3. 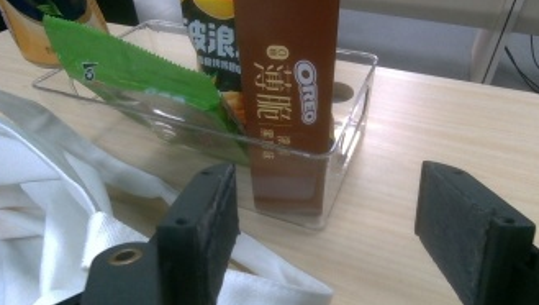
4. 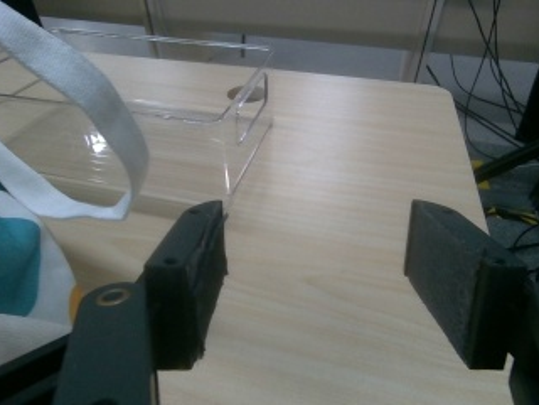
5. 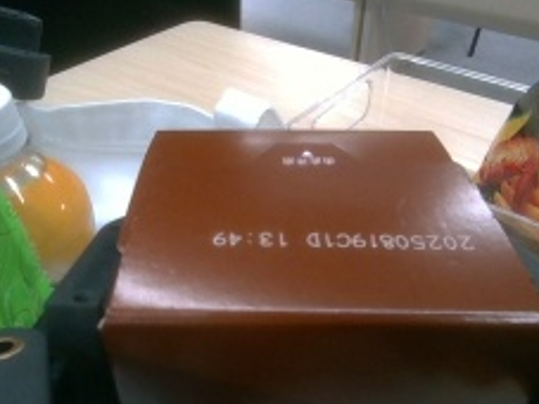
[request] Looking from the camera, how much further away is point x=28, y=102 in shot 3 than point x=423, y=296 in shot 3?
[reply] Around 4.7 cm
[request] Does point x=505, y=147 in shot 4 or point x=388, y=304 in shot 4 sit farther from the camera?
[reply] Point x=505, y=147 in shot 4
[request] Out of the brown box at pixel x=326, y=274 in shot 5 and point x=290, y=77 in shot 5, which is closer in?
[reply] The brown box at pixel x=326, y=274 in shot 5
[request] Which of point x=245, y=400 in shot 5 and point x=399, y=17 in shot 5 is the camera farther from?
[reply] Point x=399, y=17 in shot 5
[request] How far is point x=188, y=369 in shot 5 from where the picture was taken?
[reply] Around 6.8 cm
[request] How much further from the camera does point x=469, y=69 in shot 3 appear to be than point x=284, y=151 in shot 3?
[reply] Around 153.9 cm
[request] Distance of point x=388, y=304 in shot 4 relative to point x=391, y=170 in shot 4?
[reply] Around 14.5 cm
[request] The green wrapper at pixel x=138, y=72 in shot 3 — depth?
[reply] Around 21.1 cm
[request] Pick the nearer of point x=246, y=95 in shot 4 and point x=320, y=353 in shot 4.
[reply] Point x=320, y=353 in shot 4
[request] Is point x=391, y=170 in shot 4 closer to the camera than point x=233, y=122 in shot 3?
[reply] No
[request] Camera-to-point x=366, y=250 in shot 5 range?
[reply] Around 7.4 cm
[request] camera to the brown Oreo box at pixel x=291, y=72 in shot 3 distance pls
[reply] Around 19.8 cm
